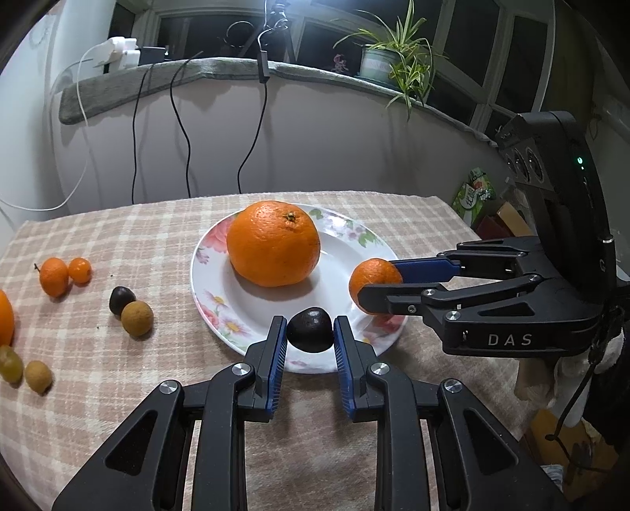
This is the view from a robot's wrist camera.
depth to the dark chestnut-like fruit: 11.0 centimetres
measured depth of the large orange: 16.3 centimetres
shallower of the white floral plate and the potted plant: The white floral plate
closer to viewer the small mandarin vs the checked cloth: The small mandarin
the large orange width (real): 7.0 centimetres
